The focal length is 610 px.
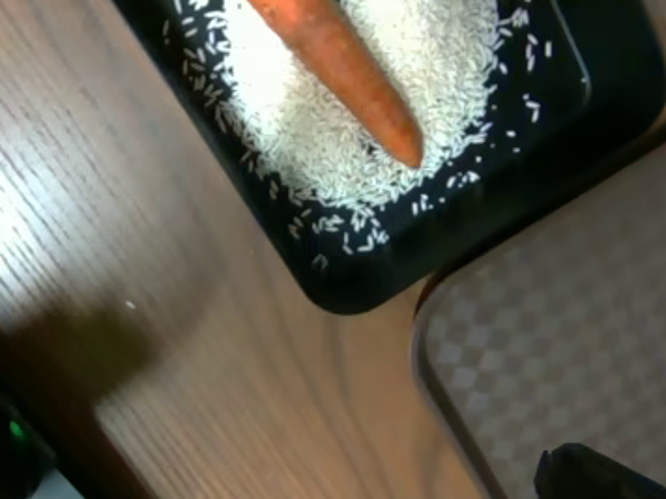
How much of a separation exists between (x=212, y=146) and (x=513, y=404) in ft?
0.726

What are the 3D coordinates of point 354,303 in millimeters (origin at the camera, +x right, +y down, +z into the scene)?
(9, 26, 295)

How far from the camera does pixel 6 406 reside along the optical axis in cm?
27.2

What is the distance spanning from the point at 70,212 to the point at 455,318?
0.206 m

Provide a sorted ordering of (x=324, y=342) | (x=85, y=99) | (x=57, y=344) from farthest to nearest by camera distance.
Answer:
(x=324, y=342) → (x=57, y=344) → (x=85, y=99)

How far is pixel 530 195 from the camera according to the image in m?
0.306

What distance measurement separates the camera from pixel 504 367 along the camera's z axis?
348 millimetres

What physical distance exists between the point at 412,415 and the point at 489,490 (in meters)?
0.067

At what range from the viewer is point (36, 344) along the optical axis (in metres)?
0.287

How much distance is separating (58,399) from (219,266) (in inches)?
4.27

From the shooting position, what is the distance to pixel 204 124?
275mm

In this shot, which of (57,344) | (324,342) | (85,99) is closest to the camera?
(85,99)

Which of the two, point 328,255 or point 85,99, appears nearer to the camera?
point 85,99

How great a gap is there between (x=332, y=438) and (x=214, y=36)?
0.217 metres

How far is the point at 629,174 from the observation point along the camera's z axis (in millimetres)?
337

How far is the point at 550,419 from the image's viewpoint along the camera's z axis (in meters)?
0.363

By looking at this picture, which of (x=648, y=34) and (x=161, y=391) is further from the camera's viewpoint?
(x=161, y=391)

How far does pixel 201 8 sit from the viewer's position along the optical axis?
26.7 centimetres

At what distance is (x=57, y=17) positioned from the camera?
0.844 feet

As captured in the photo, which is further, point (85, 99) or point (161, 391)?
point (161, 391)

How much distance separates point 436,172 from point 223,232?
11.0 cm

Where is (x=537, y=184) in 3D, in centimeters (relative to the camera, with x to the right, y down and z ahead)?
(9.7, -3.1, 30.8)

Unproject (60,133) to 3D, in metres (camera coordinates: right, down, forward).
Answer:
(-0.126, -0.054, 0.268)
